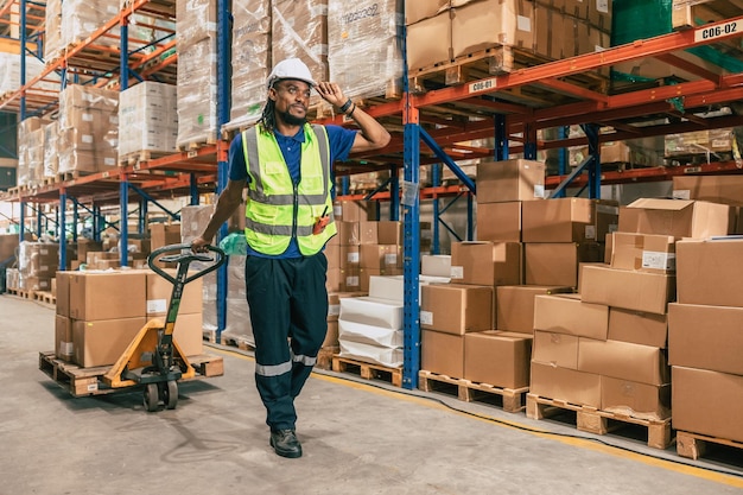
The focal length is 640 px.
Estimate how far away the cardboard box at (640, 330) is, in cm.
389.6
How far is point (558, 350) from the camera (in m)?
4.29
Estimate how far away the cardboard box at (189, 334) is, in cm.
527.7
